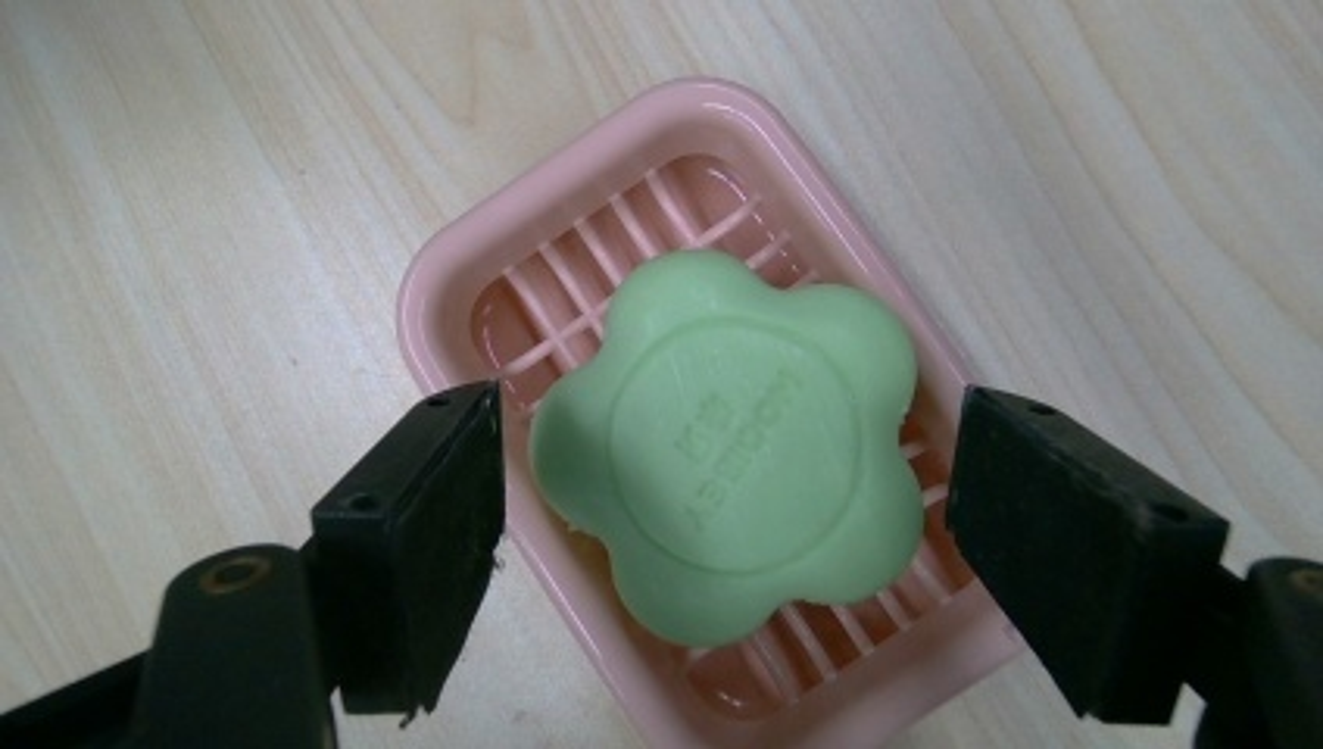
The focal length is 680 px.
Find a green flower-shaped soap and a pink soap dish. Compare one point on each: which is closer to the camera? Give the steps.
Green flower-shaped soap: at (719, 460), depth ~ 10.1 cm
Pink soap dish: at (691, 173), depth ~ 14.4 cm
Depths: 10.1 < 14.4
Closer: green flower-shaped soap
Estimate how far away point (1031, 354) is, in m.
0.15
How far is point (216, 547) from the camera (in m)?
0.16
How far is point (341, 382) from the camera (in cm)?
16.2
